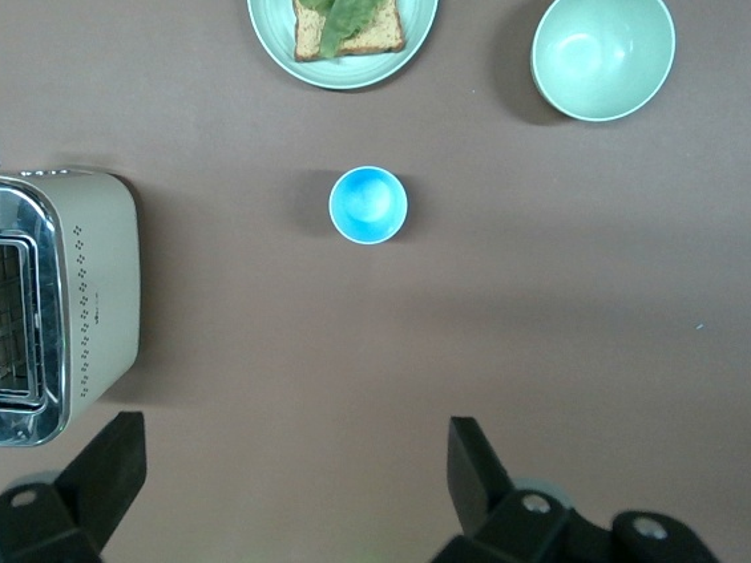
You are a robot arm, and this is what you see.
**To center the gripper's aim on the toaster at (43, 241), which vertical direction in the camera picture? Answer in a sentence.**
That's a move up.

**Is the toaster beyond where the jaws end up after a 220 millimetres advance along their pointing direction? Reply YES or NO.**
YES

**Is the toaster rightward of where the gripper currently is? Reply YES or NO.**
NO

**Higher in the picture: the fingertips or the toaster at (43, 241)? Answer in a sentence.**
In the picture, the toaster at (43, 241) appears higher than the fingertips.

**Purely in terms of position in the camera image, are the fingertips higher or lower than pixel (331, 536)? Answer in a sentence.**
In the camera image, the fingertips appear higher than pixel (331, 536).

